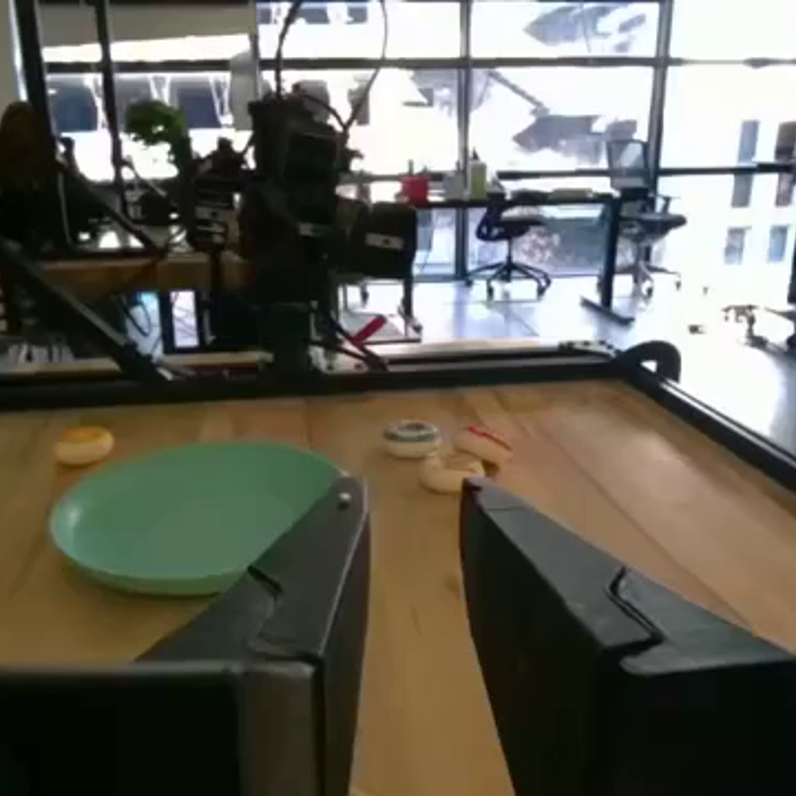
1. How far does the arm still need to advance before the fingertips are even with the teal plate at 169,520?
339 mm ahead.
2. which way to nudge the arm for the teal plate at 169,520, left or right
Left, as far as I can tell.
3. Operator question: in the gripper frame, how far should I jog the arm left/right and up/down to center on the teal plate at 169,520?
It's 141 mm left and 197 mm down in the gripper's frame.
